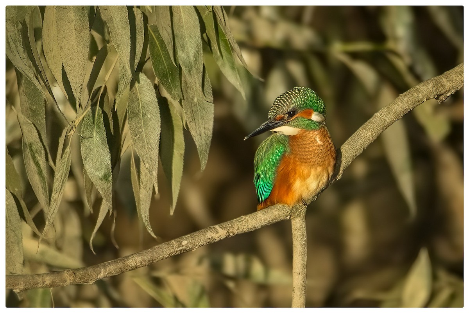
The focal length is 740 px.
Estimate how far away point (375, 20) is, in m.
0.945
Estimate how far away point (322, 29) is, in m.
0.941
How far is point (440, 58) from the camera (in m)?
0.934
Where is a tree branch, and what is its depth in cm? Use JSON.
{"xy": [258, 218], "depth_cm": 66.9}
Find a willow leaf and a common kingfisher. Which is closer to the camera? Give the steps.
Willow leaf: pixel (193, 79), depth ≈ 64.4 cm
Common kingfisher: pixel (294, 150), depth ≈ 71.3 cm
Depths: 64.4 < 71.3
Closer: willow leaf
